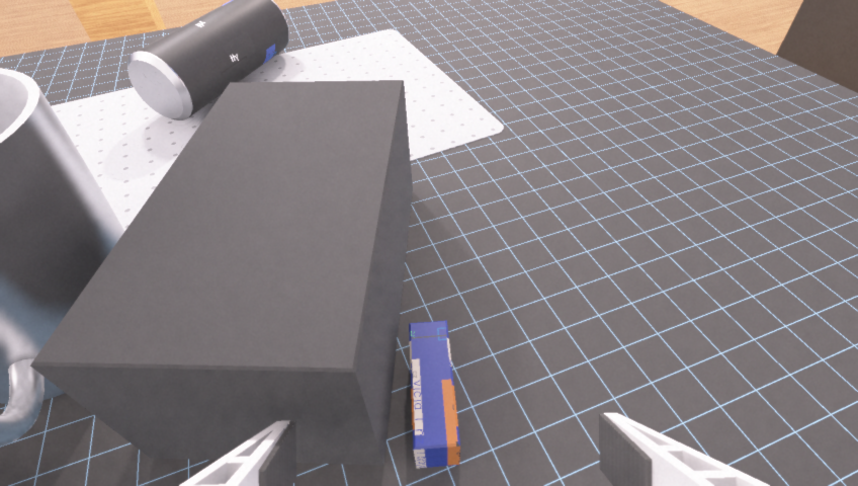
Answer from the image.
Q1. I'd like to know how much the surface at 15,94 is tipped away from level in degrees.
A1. 88

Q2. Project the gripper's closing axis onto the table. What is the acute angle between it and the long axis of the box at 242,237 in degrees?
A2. 86

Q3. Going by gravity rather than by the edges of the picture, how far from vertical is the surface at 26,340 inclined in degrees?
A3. 5

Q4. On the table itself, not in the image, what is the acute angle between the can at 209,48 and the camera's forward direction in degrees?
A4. 24

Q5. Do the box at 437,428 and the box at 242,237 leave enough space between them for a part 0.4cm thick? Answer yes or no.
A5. yes

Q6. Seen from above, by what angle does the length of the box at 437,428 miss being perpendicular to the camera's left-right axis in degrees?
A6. 1

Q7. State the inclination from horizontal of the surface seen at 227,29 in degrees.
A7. 43

